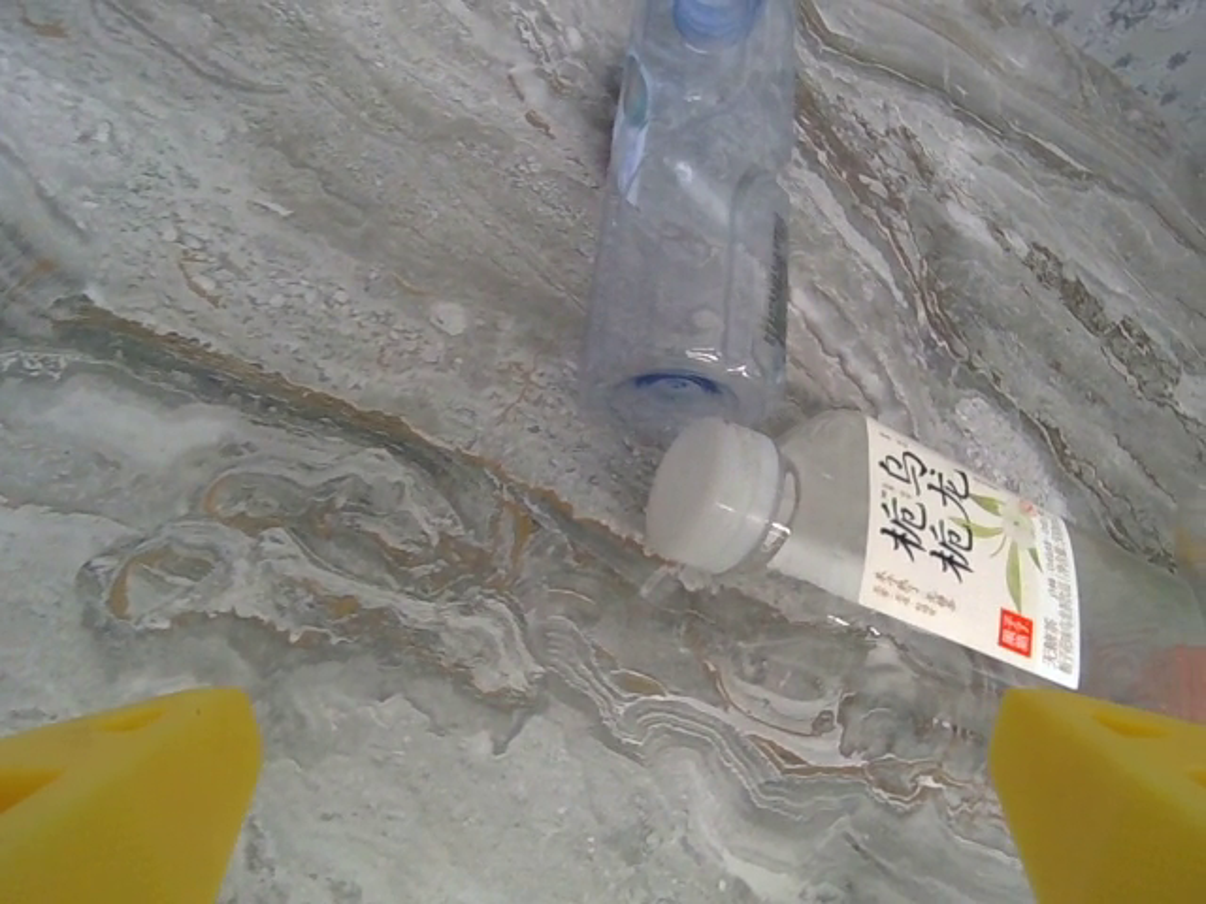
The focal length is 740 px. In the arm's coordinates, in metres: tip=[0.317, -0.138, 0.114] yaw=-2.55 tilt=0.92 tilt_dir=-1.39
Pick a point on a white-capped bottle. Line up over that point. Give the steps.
White-capped bottle: pixel (886, 524)
Going straight down, the gripper lands at: (430, 735)
Offset right in the image ≈ 0.102 m
Offset up in the image ≈ 0.052 m
Image right, in the arm's axes = (cos(yaw), sin(yaw)) = (cos(-2.55), sin(-2.55)) = (-0.830, -0.558)
Image up, in the arm's axes = (-sin(yaw), cos(yaw)) = (0.558, -0.830)
Move = offset right × image right + offset up × image up = 0.102 × (-0.830, -0.558) + 0.052 × (0.558, -0.830) = (-0.056, -0.100) m
Goal = tip + move = (0.317, -0.138) + (-0.056, -0.100) = (0.261, -0.238) m
Distance to move = √((-0.056)² + (-0.100)²) = 0.115 m
Lined up already (within 0.02 m)? 0.115 ≥ 0.02, so no
